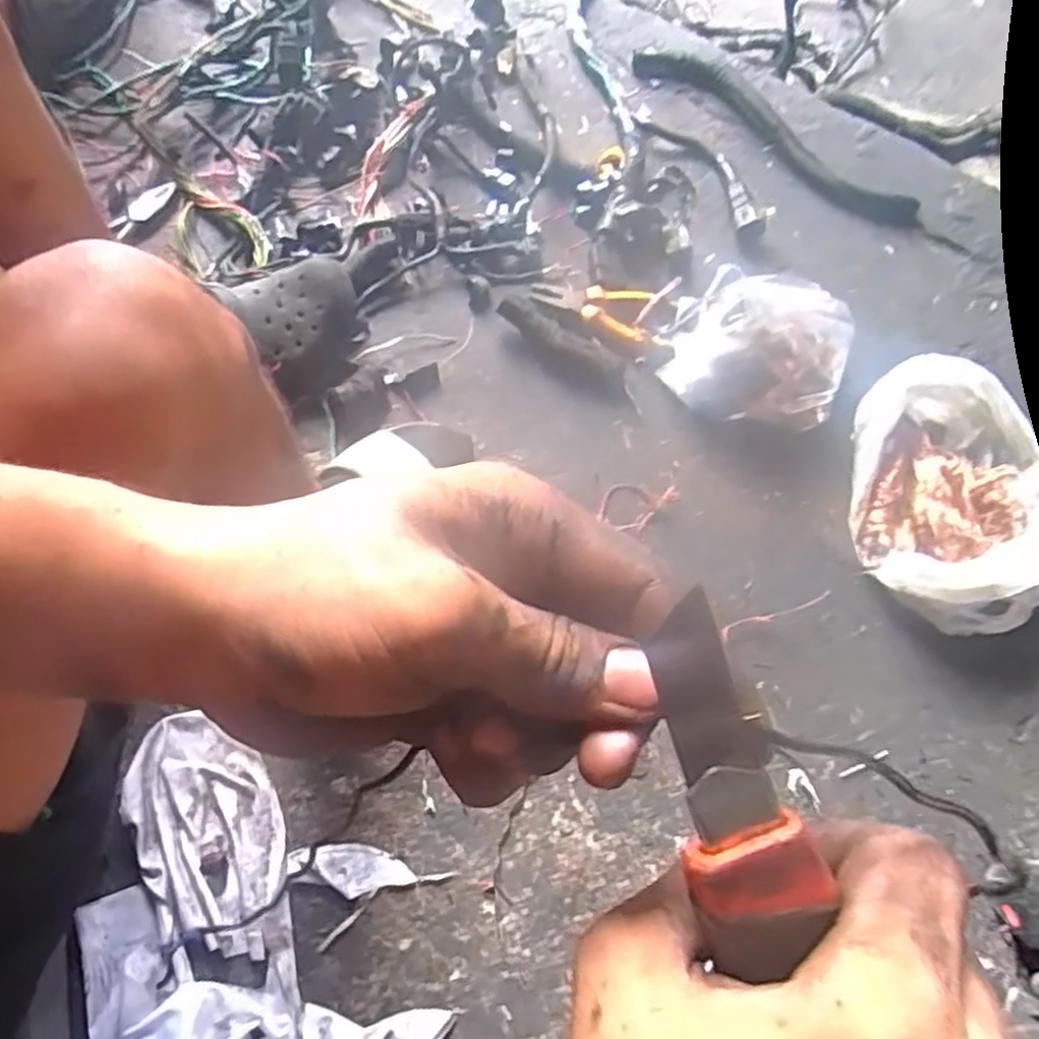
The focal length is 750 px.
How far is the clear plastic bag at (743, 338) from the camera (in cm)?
80.0
